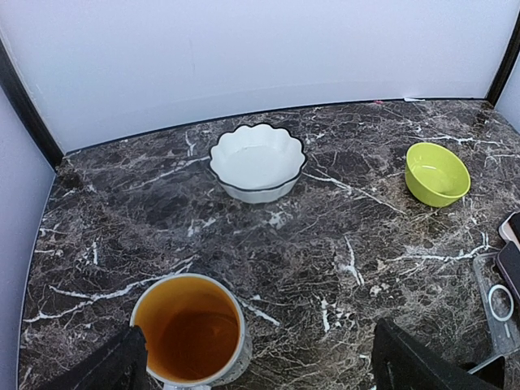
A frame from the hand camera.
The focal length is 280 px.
From the jaws, the green bowl seen at (437,176) is off to the right as seen in the photo.
Considering only the image's vertical axis, the way the mug seen at (188,317) lies from the white scalloped dish seen at (257,162) is down.
With respect to the mug seen at (188,317), the fingertips show up on the right side of the frame.
the depth move for the mug seen at (188,317) to reach the green bowl seen at (437,176), relative to the camera, is farther
